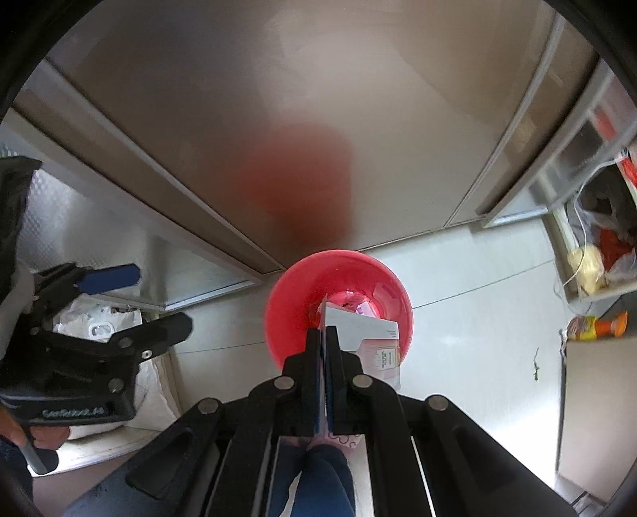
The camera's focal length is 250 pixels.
Input: Checking: how far is point 489,296 from point 408,84, in cm?
Output: 53.4 cm.
Input: Depth estimate for point 297,129, please. Use cm.
Output: 17.6 cm.
Input: I'd like the distance from the camera to point 408,84. Use cm.
Output: 14.1 cm.
Input: Need the farther of point 436,84 and point 415,107 from the camera.
Output: Point 415,107.
Input: Distance, point 297,129 to point 437,97, in cm?
Output: 12.8 cm.
